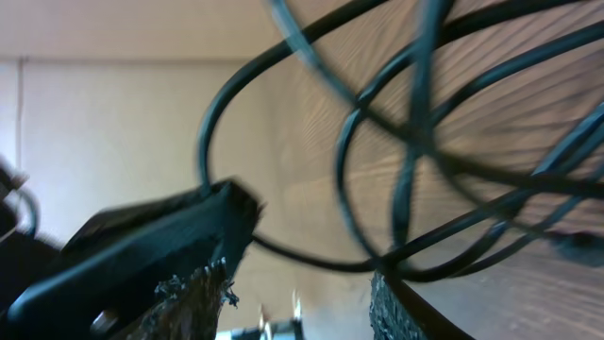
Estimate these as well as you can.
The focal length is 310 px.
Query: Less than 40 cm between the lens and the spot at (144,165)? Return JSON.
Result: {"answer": false}
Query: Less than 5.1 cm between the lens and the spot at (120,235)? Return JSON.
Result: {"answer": false}
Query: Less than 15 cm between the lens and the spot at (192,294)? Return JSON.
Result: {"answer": true}
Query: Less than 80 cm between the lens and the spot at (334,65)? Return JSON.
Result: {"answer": true}
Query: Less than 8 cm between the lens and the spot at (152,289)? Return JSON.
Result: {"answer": false}
